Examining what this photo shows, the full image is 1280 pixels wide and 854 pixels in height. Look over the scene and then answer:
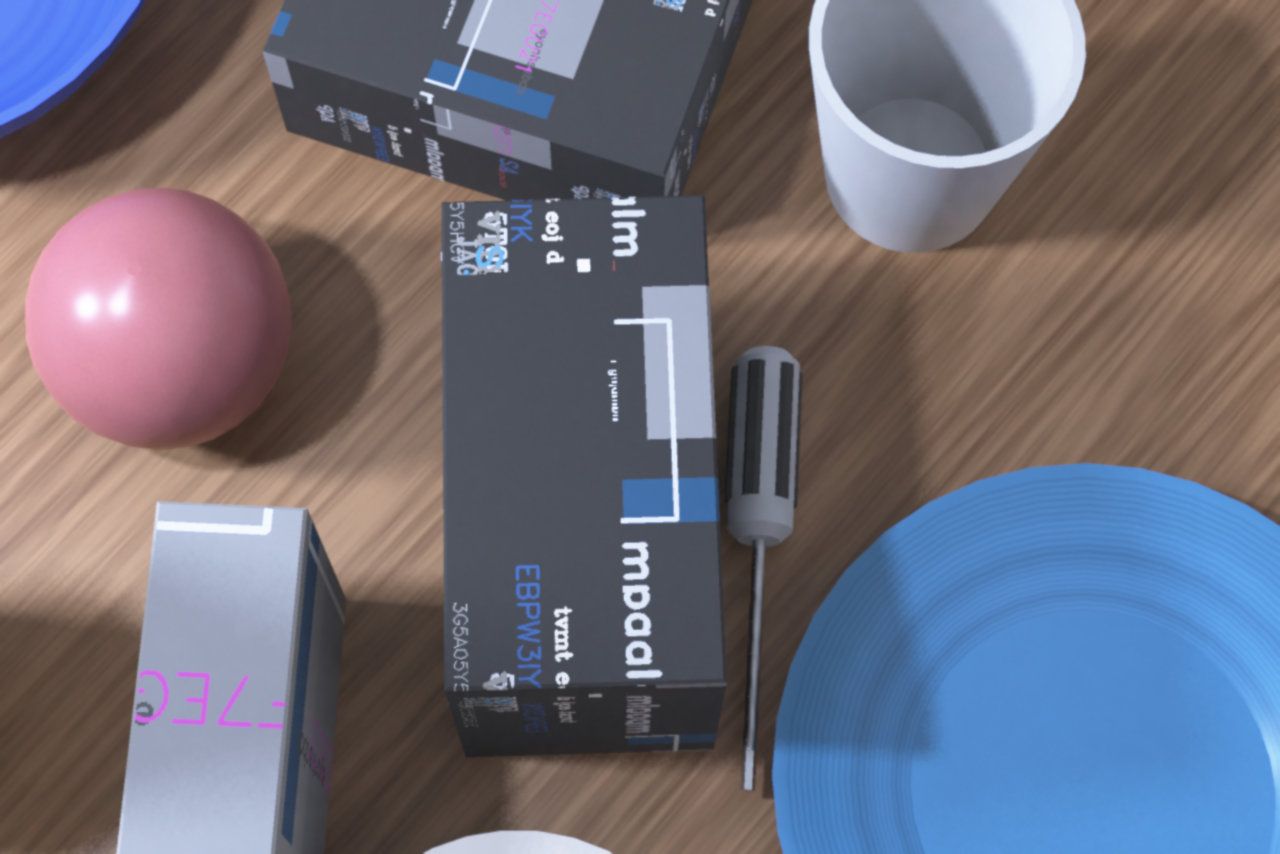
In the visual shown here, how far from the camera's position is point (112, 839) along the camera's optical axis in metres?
0.603

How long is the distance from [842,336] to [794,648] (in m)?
0.087

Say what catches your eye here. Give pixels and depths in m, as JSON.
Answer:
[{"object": "cup", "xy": [936, 107], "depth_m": 0.665}, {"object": "ball", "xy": [158, 318], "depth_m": 0.579}]

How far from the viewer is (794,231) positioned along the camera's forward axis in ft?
2.156

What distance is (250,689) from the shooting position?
530mm

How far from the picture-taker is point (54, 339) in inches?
23.09

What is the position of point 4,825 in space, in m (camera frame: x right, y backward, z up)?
(-0.160, -0.604, -0.100)

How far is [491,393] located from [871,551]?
115 mm

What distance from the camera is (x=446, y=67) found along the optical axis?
61.8 centimetres

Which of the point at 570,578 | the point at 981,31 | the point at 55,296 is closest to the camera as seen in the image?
the point at 570,578

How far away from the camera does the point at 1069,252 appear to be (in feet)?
2.152

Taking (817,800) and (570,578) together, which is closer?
(570,578)

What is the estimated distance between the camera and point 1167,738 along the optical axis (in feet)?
1.998

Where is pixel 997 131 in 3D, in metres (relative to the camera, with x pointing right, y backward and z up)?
(0.097, -0.650, 0.080)

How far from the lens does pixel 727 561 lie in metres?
0.627

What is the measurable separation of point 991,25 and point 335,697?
0.797ft

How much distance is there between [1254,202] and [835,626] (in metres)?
0.174

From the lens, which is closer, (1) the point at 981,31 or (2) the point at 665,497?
(2) the point at 665,497
